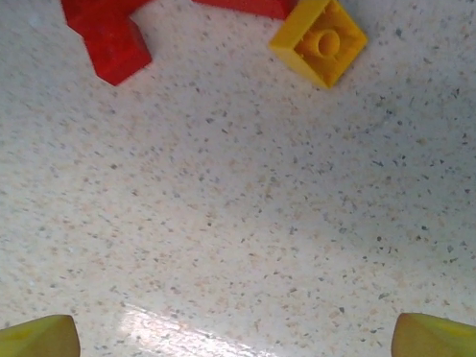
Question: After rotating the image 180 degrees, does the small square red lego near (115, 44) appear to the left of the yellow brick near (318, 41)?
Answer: no

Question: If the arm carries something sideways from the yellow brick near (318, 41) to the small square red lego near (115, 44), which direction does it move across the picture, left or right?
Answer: left

